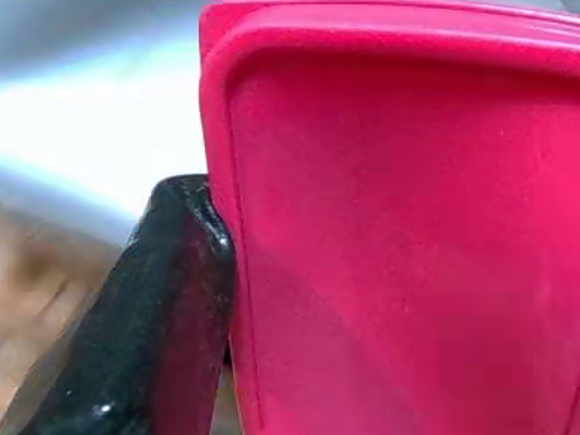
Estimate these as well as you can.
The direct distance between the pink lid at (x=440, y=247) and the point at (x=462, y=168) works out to 0.4 in.
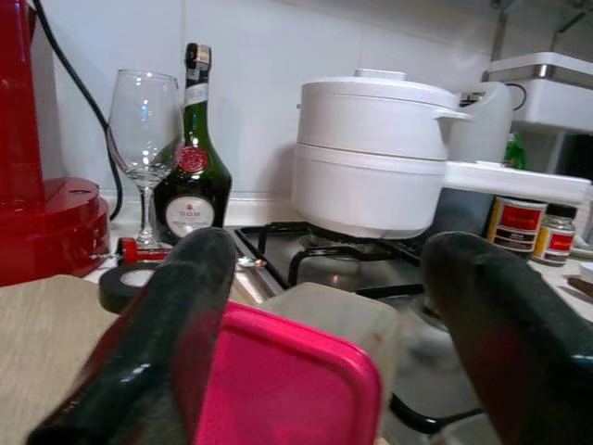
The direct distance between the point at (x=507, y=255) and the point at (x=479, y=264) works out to 0.2 in.
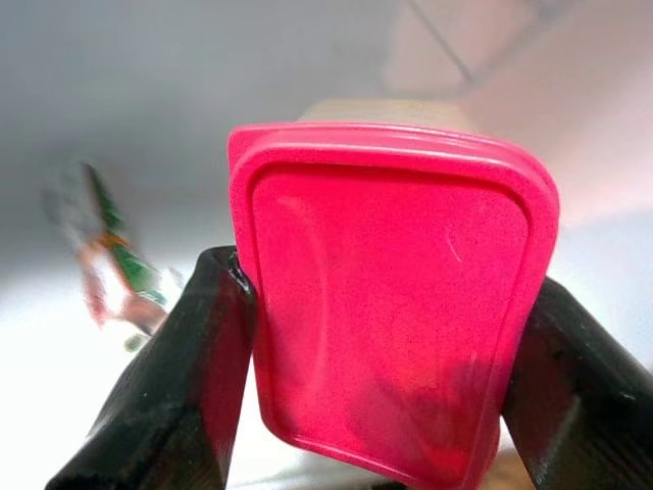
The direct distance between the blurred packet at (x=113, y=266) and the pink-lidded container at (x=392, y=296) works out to 7.0 in.
